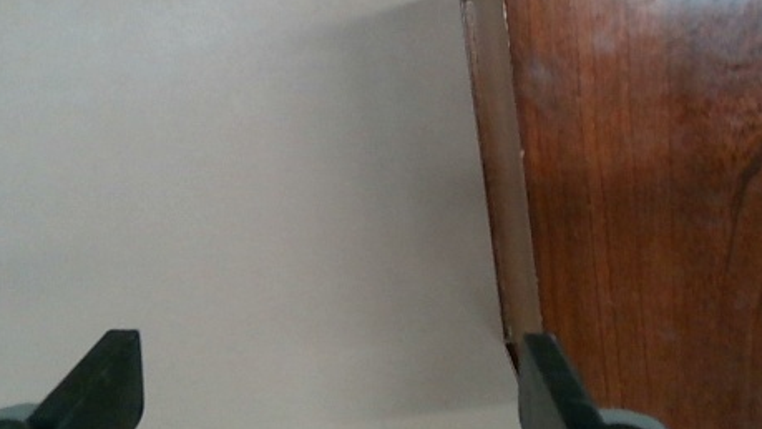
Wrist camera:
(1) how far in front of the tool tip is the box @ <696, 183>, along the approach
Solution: 22.1 cm along the approach axis.
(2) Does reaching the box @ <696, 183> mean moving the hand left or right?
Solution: Confirmed: right.
